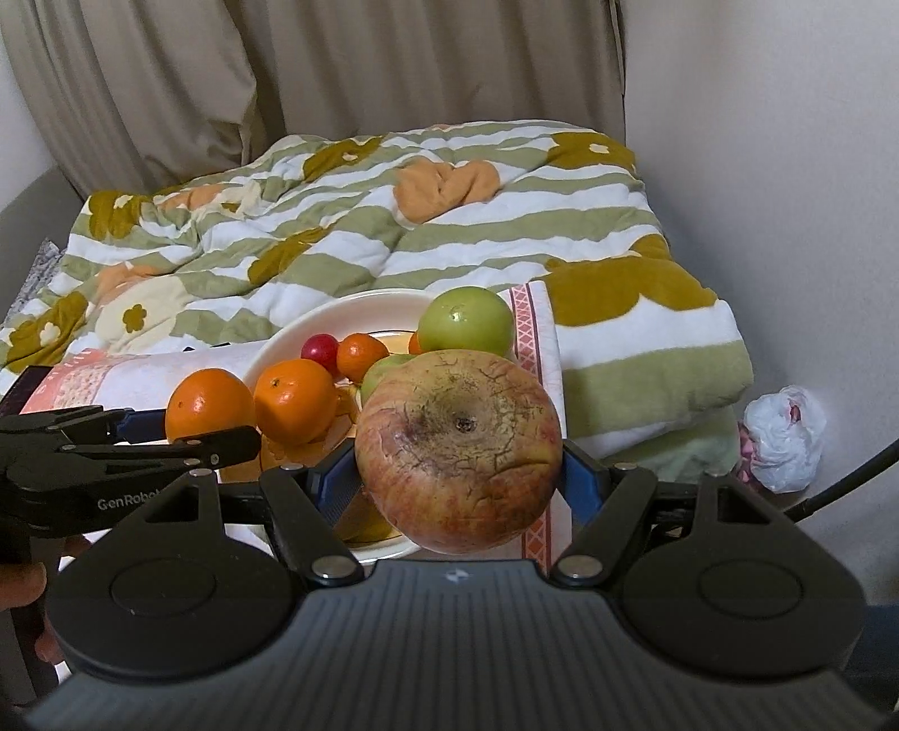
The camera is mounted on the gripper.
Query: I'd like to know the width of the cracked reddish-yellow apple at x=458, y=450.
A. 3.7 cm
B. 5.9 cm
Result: B. 5.9 cm
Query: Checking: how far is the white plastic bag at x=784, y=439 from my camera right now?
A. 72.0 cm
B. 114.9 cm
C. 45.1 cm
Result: C. 45.1 cm
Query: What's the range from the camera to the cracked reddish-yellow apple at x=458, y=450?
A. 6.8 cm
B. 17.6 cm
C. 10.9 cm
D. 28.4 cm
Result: C. 10.9 cm
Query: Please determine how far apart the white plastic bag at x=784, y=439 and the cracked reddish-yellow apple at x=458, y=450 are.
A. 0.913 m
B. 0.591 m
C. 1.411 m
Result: B. 0.591 m
